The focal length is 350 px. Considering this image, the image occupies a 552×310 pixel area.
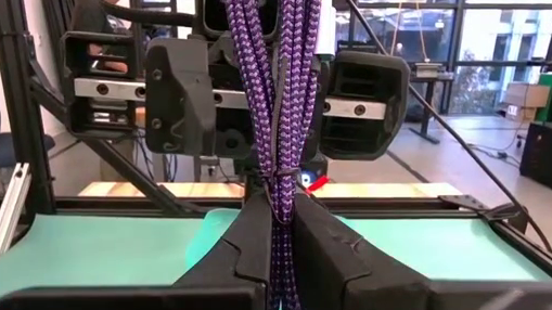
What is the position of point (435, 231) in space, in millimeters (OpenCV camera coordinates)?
(239, 115, 546)

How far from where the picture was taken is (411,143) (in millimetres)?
3783

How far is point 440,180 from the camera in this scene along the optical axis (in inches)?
111.32

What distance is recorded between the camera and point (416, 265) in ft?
1.538

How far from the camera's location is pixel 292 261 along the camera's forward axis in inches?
3.63

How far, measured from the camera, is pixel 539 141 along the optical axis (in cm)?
285.2

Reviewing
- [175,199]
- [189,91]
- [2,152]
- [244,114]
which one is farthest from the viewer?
[2,152]

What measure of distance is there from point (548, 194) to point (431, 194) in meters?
2.647

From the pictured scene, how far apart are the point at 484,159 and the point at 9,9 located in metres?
3.692

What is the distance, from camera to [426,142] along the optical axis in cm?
383.5

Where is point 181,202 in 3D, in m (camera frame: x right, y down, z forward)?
(-0.154, 0.076, 0.564)

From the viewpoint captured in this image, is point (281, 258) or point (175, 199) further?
point (175, 199)

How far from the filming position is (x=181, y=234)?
0.514 m

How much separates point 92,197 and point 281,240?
23.50 inches

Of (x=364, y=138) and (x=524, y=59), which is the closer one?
(x=364, y=138)

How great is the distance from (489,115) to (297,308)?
514.2 centimetres

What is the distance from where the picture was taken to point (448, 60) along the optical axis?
4184 millimetres

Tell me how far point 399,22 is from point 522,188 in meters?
2.191

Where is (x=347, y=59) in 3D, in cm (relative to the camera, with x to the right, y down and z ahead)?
(3.9, -5.3, 19.7)

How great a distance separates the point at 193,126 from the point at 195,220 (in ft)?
1.407

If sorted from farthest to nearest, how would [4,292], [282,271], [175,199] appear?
[175,199] > [4,292] > [282,271]

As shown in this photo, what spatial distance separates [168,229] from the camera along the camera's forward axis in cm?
52.4

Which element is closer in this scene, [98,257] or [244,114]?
[244,114]
